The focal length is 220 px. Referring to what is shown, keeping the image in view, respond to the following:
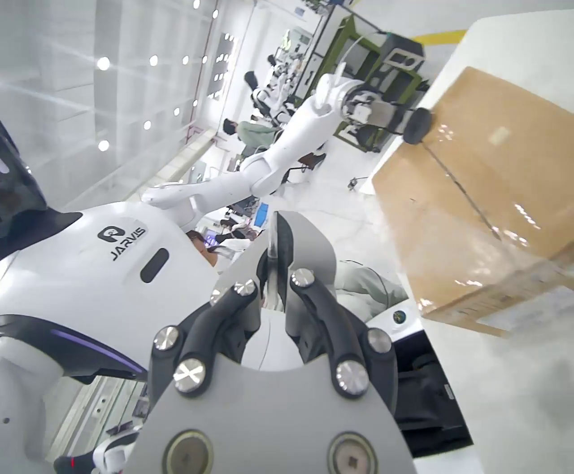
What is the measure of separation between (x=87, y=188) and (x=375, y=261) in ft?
17.312

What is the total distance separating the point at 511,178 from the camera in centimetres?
20.3

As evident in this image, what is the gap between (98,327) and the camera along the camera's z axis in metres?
0.271

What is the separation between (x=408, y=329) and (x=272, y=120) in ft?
10.807

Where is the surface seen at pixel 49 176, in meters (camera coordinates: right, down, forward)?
(-3.819, -0.862, 3.285)

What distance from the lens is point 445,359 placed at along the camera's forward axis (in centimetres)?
35.8

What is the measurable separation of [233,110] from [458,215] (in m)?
6.647

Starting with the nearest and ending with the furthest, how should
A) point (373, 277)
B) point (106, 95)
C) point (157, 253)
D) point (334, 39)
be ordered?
1. point (157, 253)
2. point (373, 277)
3. point (334, 39)
4. point (106, 95)

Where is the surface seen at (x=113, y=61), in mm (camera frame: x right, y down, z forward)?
(-2921, -2915, 3458)

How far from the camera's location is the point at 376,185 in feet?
1.472

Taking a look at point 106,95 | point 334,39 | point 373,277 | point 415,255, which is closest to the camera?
point 415,255

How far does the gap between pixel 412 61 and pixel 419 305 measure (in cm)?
38.8

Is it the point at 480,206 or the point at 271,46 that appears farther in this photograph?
the point at 271,46

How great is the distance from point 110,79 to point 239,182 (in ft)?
15.898

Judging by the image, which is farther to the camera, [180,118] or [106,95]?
[180,118]

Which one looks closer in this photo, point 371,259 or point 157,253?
point 157,253

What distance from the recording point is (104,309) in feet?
0.903

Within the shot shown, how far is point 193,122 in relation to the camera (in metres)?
6.163

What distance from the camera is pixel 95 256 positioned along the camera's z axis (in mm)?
287

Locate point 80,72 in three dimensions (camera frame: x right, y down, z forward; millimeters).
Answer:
(-3141, -2447, 3054)

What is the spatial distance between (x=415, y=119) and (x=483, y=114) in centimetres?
11.4

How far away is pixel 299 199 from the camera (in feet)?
11.620

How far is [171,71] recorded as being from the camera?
4763 millimetres
